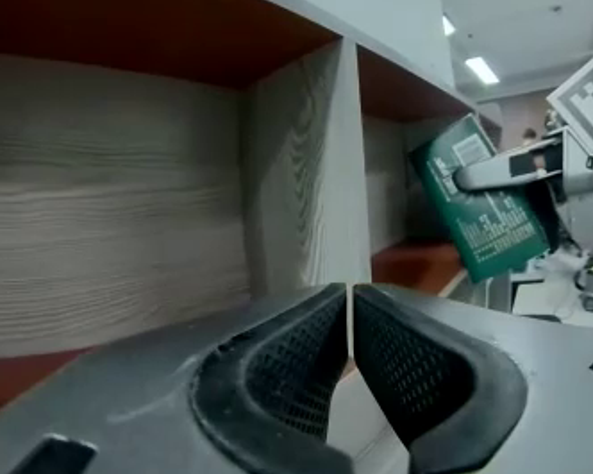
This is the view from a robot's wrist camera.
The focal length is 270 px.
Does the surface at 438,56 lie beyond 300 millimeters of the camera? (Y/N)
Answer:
Y
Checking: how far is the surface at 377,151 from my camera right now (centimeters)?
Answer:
Around 36.8 centimeters
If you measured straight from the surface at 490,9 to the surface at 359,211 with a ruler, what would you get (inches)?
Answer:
Around 134.1 inches
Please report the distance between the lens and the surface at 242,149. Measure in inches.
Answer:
Around 9.1 inches
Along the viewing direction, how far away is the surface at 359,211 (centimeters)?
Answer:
Around 15.4 centimeters
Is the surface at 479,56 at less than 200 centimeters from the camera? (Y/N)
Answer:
N
